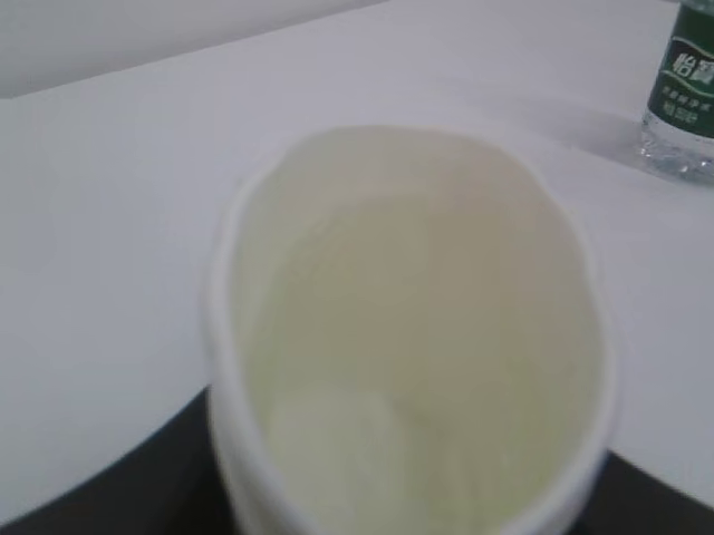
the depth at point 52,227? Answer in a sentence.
The distance from the camera to point 52,227 is 22.8 cm.
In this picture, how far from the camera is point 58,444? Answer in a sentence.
The estimated depth of point 58,444 from the camera is 15.0 cm.
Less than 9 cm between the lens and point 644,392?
nope
